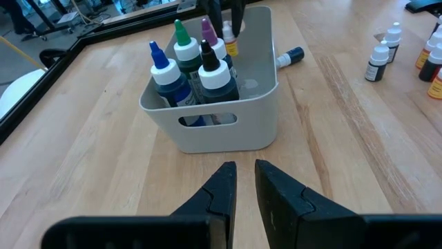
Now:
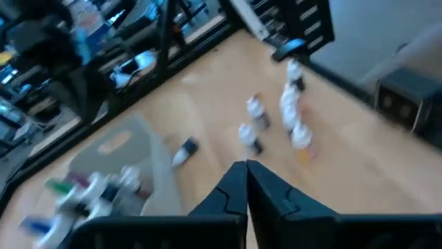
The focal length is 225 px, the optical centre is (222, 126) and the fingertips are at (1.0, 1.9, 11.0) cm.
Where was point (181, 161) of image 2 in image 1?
[282, 65]
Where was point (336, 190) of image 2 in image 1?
out of view
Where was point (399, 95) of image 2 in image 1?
out of view
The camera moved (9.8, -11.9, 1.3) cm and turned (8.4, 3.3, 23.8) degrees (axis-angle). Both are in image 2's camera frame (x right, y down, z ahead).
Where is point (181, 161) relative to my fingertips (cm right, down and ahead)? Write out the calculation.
Same point in image 1: (282, 65)
Lens distortion: small
With the camera's turn undone = (282, 65) rotated by (-8.4, -3.3, -23.8) degrees = (245, 83)
Disparity in y = 83 - 161 = -78 px
Pixels from centre = 83 - 126 = -43 px
Depth = (focal length * move down - pixels from centre * move ahead) / disparity = (225 * (-11.9) - (-43) * 1.3) / (-78) = (-2677.5 - (-55.9)) / (-78) = -2621.6 / (-78) = 33.6 cm
Right of the camera = (x - centre x) * depth / focal length = (181 - 222) * 33.6 / 225 = -6.1 cm
Down from the camera = (y - centre y) * depth / focal length = (161 - 126) * 33.6 / 225 = 5.2 cm
Offset = (right, down, depth) - fingertips = (-6.1, 5.2, 33.6) - (1.0, 1.9, 11.0) = (-7.1, 3.3, 22.6) cm
Would the fingertips close on that exact spot? no
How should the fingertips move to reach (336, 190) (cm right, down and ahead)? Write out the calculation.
Same point in image 1: out of view, so can't triangulate
Estimated depth: about 21.6 cm
Right of the camera: about 11.1 cm
Down from the camera: about 6.2 cm
Offset = (right, down, depth) - fingertips = (11.1, 6.2, 21.6) - (1.0, 1.9, 11.0) = (10.1, 4.3, 10.6) cm
Would the fingertips close on that exact spot? no
